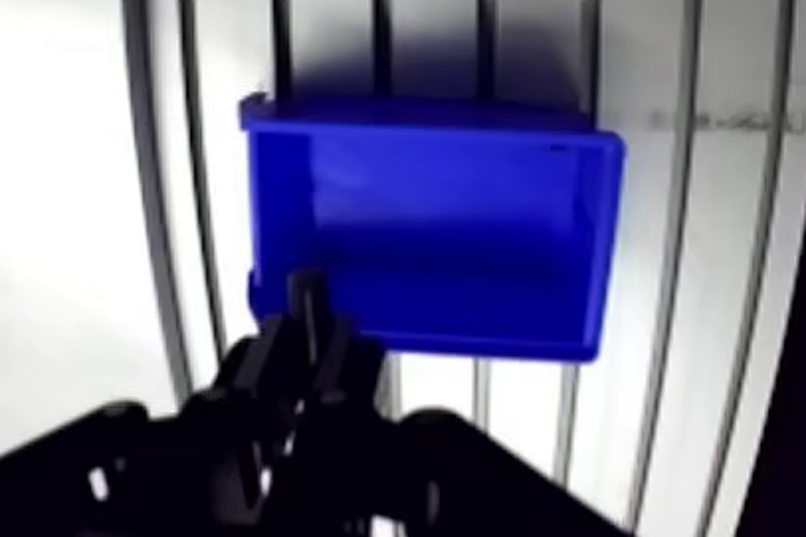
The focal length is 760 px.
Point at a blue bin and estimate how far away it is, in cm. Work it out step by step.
Position in the image: (438, 199)
Edge pixels: (254, 213), (612, 239)
Apparent size = √((612 - 254)² + (239 - 213)²) = 359 px
Actual size ≈ 16.6 cm
Depth = focal length · actual size / apparent size = 760 · 16.6 / 359 = 35.1 cm
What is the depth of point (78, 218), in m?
0.38
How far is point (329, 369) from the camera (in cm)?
15.4
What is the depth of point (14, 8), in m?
0.34
